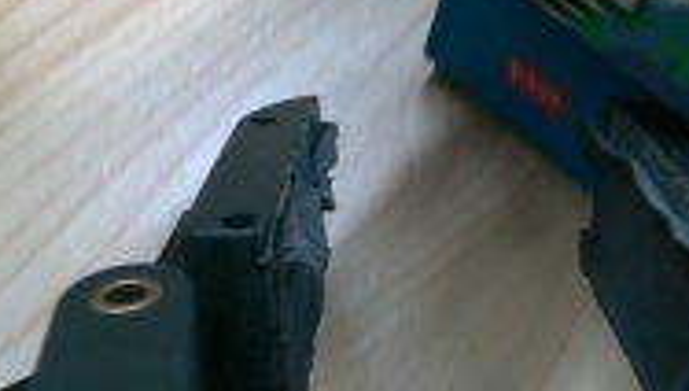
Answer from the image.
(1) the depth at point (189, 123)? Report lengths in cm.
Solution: 12.5 centimeters
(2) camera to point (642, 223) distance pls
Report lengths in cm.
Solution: 8.1 centimeters
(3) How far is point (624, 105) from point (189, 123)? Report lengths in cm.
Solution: 6.6 centimeters
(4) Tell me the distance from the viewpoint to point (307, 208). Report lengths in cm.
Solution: 8.9 centimeters
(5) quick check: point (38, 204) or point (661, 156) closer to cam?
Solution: point (661, 156)
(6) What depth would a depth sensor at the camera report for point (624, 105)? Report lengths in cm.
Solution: 9.1 centimeters
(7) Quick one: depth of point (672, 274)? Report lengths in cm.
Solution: 7.6 centimeters
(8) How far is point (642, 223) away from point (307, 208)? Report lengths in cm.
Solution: 3.6 centimeters
